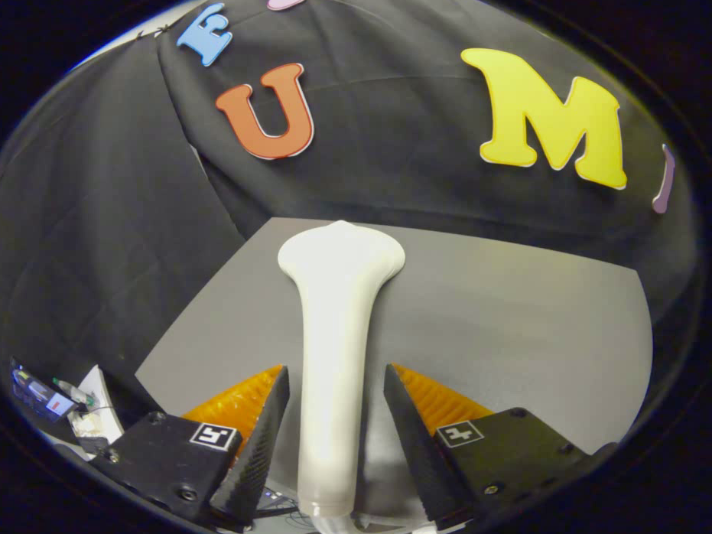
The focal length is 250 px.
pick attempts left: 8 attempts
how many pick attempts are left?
there are 8 attempts left.
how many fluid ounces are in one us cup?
8 fluid ounces
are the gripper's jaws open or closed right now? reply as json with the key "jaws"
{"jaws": "open"}
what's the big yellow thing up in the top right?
a letter m
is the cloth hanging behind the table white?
no, the cloth is black.
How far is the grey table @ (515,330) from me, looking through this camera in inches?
Looks like 6.5 inches.
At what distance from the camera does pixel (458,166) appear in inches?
I'd say 17.1 inches.
